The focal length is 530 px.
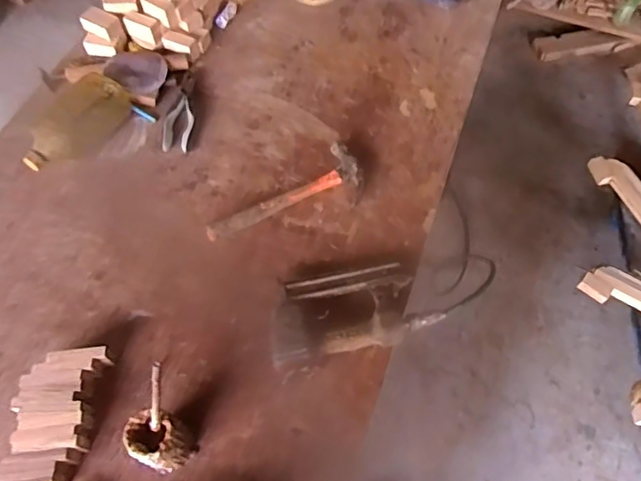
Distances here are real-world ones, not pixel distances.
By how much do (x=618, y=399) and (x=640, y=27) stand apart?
1477mm

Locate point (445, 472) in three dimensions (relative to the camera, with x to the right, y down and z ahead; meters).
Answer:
(0.344, 0.638, 1.388)

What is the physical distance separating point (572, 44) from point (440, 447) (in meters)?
1.73

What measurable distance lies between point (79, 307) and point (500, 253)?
1.28 m

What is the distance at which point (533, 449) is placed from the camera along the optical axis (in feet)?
4.56

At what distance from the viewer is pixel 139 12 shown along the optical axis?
1104mm

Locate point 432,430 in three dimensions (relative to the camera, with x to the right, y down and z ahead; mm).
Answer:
(317, 539, 1441)

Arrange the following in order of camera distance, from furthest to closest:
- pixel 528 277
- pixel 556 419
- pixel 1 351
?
pixel 528 277
pixel 556 419
pixel 1 351

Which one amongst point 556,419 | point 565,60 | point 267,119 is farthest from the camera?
point 565,60

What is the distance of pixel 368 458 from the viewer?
139.4 cm

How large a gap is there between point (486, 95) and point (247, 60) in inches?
44.54

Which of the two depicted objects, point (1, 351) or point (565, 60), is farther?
point (565, 60)

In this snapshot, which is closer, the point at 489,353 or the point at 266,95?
the point at 266,95

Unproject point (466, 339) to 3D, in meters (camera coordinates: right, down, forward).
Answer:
(0.441, 0.300, 1.540)

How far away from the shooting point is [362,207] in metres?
0.95

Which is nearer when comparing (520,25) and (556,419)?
(556,419)

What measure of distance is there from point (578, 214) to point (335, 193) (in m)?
1.27

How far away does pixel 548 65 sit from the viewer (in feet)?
6.87

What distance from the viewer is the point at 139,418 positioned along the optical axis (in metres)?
0.69

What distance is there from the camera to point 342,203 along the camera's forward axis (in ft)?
3.12

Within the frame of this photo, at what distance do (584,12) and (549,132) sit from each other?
1.816 feet

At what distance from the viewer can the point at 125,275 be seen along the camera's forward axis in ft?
2.98

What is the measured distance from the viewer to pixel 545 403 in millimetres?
1441
